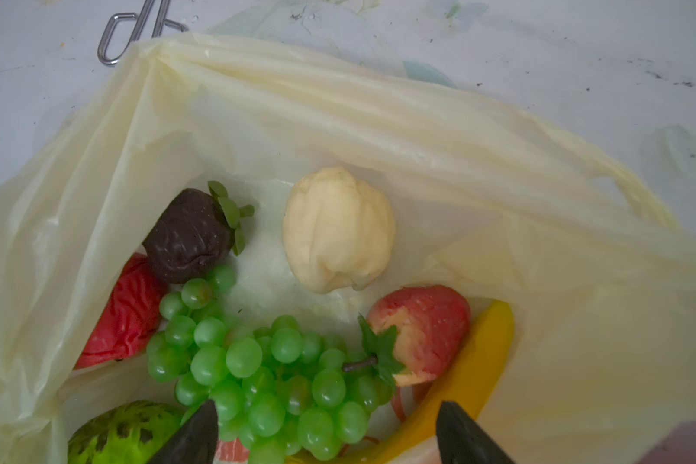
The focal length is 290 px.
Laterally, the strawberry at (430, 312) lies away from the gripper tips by two inches right.
